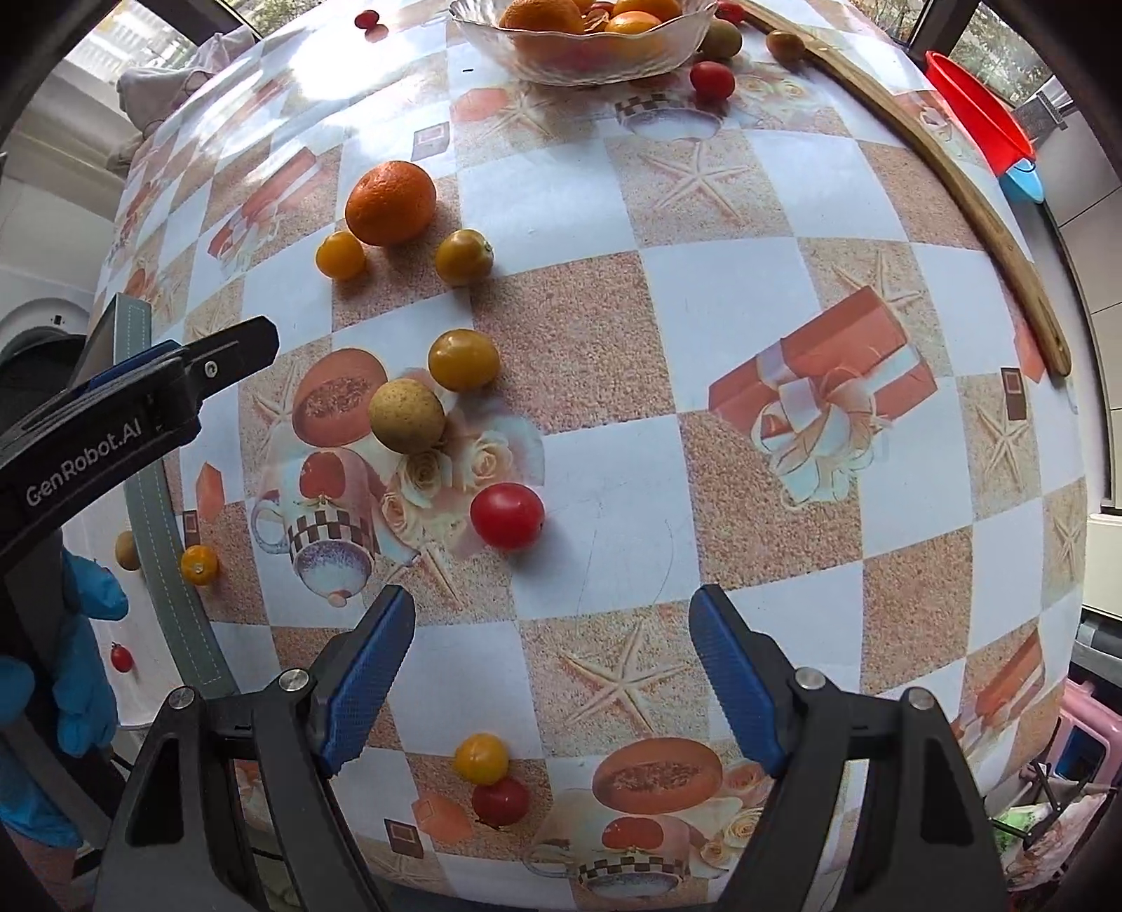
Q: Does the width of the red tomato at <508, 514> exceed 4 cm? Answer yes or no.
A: No
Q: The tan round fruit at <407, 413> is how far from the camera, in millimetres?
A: 133 mm
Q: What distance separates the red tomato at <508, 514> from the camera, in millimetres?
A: 132 mm
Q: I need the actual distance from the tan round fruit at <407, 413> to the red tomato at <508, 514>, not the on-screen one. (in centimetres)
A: 4.6 cm
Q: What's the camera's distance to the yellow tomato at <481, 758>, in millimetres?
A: 136 mm
